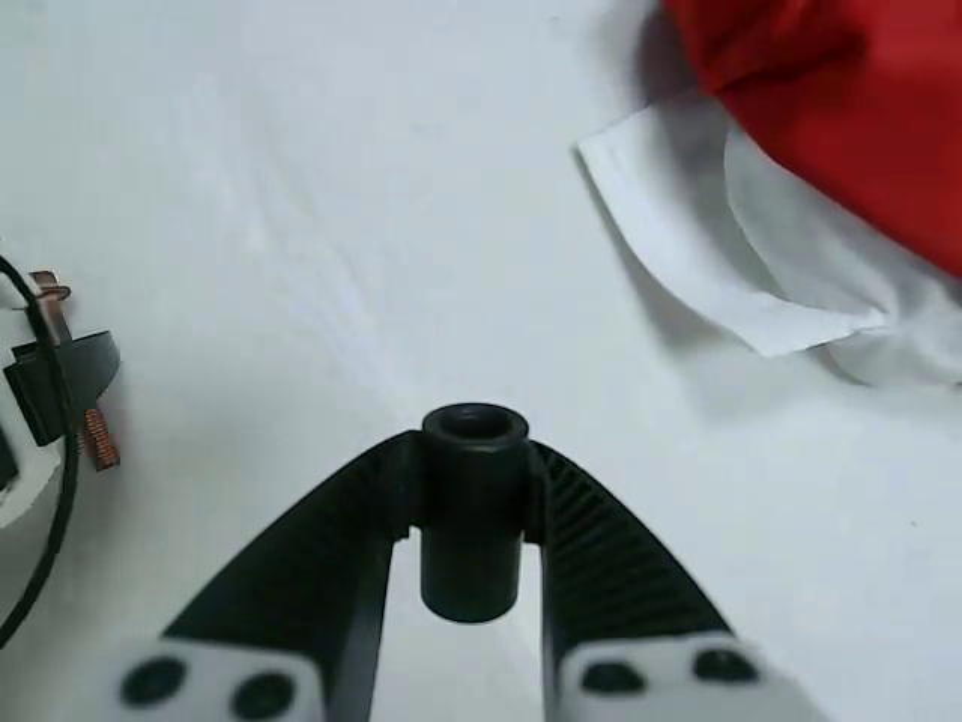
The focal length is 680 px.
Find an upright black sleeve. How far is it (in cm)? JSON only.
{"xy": [474, 519], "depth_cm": 12.6}
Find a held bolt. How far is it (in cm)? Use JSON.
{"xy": [56, 301], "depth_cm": 24.8}
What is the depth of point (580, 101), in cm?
26.6
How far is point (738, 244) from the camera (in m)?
0.264
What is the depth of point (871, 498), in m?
0.261
